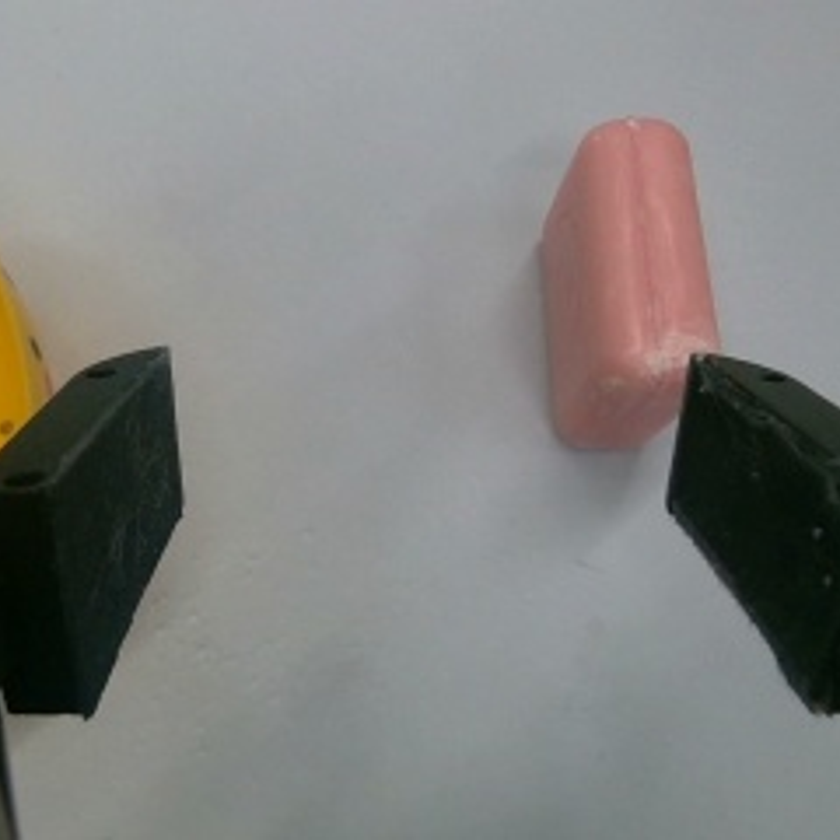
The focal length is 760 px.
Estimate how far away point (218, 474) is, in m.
0.215
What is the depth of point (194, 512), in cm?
21.1
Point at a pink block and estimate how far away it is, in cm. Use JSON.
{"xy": [628, 295], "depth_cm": 18.0}
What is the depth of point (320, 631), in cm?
20.1
